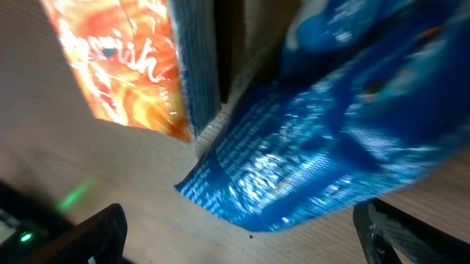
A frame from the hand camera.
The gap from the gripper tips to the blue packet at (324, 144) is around 0.05 m.
